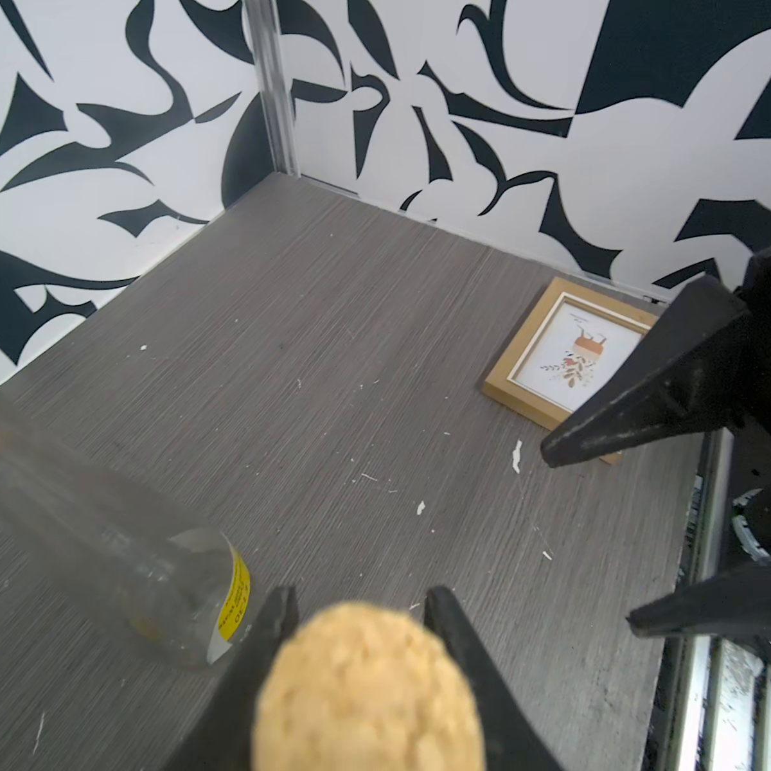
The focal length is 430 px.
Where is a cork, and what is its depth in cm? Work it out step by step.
Position in the image: (366, 688)
Edges: (263, 685), (469, 685)
Span in pixels = 469 - 263 = 206 px
Physical span ~ 3.1 cm
Depth = focal length * physical span / span in pixels = 430 * 3.1 / 206 = 6.5 cm
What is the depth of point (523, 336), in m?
0.505
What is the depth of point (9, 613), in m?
0.370
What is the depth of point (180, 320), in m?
0.571
